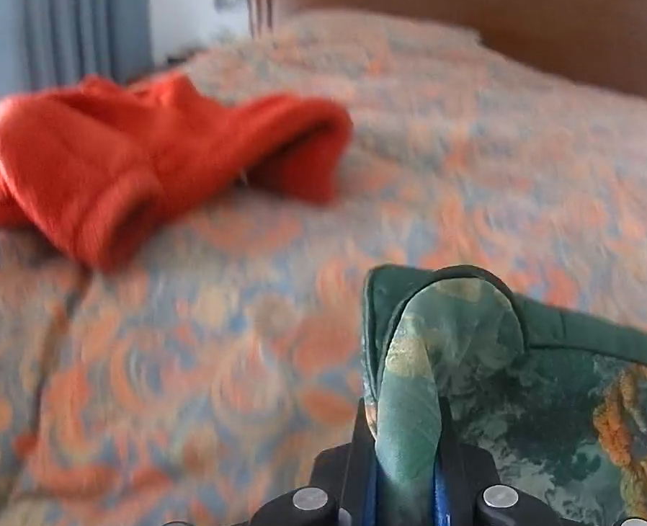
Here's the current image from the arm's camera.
[INFO] distance from camera to the spot at (127, 10): 1.71 m.
[INFO] distance the spot at (631, 68) to the spot at (161, 388): 1.86 m.
[INFO] nearer item, the spot at (171, 6) vs the spot at (161, 388): The spot at (161, 388).
